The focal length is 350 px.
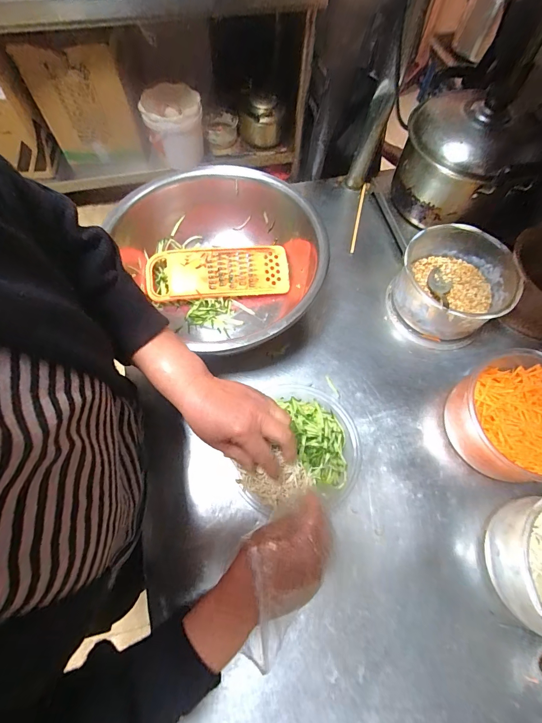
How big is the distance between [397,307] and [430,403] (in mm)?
165

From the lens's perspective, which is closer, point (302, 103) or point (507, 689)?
point (507, 689)

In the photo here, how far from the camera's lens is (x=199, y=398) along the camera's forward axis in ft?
1.19

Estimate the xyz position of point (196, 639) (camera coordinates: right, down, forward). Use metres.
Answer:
(-0.059, 0.222, 0.278)

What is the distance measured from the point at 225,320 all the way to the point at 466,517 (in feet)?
1.50

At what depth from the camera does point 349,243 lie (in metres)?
0.67

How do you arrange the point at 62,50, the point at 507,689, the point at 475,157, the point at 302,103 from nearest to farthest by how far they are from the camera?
1. the point at 507,689
2. the point at 475,157
3. the point at 62,50
4. the point at 302,103

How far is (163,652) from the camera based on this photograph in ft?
1.01

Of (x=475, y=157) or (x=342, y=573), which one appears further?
(x=475, y=157)

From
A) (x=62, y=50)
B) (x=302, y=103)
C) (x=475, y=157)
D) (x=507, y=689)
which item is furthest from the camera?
(x=302, y=103)

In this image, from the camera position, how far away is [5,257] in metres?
0.21

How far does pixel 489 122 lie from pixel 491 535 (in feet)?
1.94

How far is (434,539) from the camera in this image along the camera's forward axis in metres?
0.47

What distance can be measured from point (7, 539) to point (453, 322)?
0.56 m

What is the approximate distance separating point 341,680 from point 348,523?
167 millimetres

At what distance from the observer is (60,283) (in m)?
0.26

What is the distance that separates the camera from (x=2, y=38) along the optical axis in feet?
3.95

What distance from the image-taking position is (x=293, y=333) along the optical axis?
0.58 m

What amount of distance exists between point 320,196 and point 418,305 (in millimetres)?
341

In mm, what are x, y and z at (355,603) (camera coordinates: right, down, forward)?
(105, 302, 435)

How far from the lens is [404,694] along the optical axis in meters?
0.40

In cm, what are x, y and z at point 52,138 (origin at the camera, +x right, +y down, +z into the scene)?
(-91.9, -94.0, 146.9)

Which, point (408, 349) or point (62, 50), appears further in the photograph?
point (62, 50)
